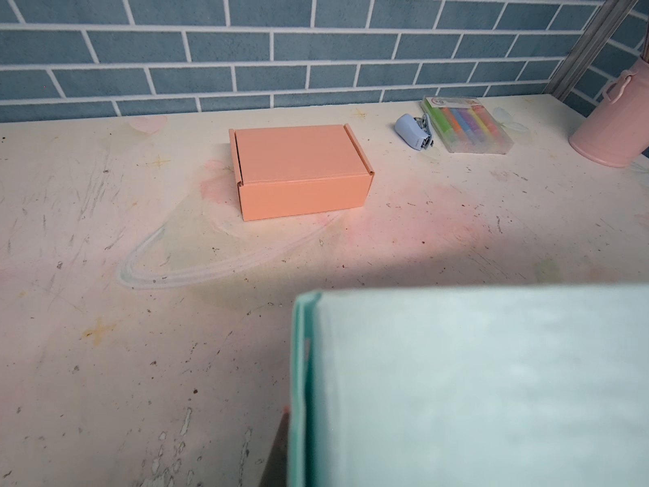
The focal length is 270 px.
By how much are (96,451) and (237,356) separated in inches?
4.18

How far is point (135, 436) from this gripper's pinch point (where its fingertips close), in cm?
16.3

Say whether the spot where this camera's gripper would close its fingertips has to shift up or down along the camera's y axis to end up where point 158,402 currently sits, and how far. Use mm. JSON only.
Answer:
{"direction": "down", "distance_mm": 52}

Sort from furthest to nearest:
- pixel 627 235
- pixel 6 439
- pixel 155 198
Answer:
pixel 627 235 > pixel 155 198 > pixel 6 439

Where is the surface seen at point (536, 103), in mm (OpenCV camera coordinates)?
(430, -264, 620)

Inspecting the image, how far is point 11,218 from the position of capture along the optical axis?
0.877 feet

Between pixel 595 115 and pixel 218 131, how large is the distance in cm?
60.3

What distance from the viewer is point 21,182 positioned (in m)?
0.301

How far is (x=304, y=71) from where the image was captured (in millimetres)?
490

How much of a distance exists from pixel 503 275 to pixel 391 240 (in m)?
0.125

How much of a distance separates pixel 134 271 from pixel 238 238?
104mm

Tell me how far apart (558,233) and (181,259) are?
0.451 m

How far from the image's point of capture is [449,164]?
43.7 cm

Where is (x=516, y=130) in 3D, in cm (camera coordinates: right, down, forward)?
(34.1, -18.6, 53.6)

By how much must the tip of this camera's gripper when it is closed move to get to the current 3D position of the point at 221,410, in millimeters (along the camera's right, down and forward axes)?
(-69, 57, 100)

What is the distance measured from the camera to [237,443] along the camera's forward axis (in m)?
0.178

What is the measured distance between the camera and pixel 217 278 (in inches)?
10.12

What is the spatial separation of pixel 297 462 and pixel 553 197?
0.495m

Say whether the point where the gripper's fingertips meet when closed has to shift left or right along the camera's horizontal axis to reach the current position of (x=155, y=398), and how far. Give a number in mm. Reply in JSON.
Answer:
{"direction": "left", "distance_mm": 119}

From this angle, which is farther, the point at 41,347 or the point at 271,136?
the point at 271,136

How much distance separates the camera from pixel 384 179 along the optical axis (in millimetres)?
392

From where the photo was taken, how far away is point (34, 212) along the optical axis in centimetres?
27.7

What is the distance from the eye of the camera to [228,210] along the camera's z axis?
1.033ft

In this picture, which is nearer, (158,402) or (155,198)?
(158,402)

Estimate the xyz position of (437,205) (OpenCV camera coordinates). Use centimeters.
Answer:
(14.4, -4.4, 37.2)

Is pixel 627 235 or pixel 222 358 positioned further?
pixel 627 235

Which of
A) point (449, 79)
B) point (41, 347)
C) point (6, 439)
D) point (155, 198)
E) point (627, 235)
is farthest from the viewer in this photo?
point (449, 79)
